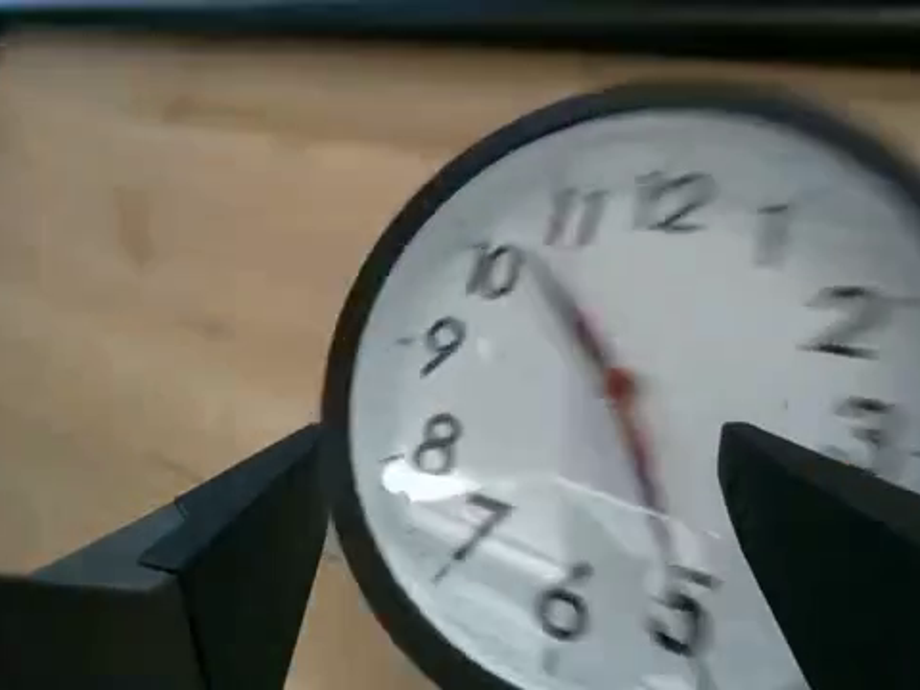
Relative to the jaws, the side-to-side position of the clock @ (673,386) is 2.0 inches right.
The fingertips would come level with the clock @ (673,386) after a forward move of 3.3 inches.
